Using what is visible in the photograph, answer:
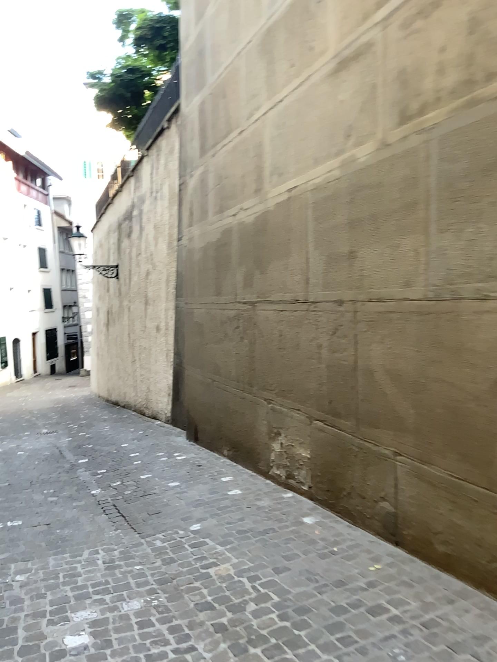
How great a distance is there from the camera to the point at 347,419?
12.3 feet

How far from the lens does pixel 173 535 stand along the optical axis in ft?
12.3

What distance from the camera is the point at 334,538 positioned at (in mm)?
3434

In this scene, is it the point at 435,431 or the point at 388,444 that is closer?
the point at 435,431

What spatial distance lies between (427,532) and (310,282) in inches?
74.9

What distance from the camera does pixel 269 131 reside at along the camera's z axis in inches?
186

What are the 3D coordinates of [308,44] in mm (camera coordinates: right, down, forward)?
(445, -2053, 4031)

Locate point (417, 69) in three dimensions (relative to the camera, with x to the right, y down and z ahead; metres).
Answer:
(0.90, -1.36, 2.93)

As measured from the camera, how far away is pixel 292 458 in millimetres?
4562

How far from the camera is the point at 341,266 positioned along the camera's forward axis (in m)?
3.70

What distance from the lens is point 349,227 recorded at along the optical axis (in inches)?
141

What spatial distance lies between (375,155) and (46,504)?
3770mm

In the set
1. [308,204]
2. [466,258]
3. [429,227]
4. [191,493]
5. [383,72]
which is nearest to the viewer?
[466,258]

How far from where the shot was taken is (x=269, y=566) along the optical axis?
312 centimetres

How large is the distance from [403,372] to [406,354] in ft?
0.36

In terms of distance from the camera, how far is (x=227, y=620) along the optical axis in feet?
8.51

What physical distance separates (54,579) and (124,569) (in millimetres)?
393

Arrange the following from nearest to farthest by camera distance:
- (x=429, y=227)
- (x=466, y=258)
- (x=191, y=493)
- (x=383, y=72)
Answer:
(x=466, y=258) < (x=429, y=227) < (x=383, y=72) < (x=191, y=493)

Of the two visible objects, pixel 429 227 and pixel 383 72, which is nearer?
pixel 429 227

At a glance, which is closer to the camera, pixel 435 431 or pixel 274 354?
pixel 435 431

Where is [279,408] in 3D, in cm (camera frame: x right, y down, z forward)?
(28, 74, 477)

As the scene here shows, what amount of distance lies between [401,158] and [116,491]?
3612 millimetres

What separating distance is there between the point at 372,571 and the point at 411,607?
0.39 m
